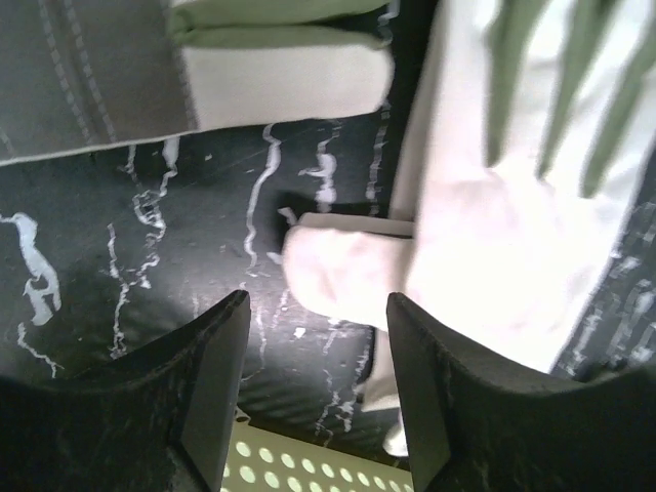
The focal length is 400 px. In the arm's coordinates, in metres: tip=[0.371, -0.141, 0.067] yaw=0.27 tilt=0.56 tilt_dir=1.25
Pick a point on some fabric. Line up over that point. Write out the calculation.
Fabric: at (527, 149)
Spot straight below the gripper: (291, 258)
Gap right in the image ≈ 0.109 m
Gap up in the image ≈ 0.046 m
Image right, in the arm's axes = (cos(yaw), sin(yaw)) = (cos(0.27), sin(0.27)) = (0.964, 0.267)
Image up, in the arm's axes = (-sin(yaw), cos(yaw)) = (-0.267, 0.964)
Move = gap right × image right + gap up × image up = 0.109 × (0.964, 0.267) + 0.046 × (-0.267, 0.964) = (0.093, 0.073) m
New position = tip + move = (0.371, -0.141) + (0.093, 0.073) = (0.464, -0.068) m
Length of the move = √(0.093² + 0.073²) = 0.118 m
Lined up before moving (within 0.02 m)? 0.118 ≥ 0.02, so no
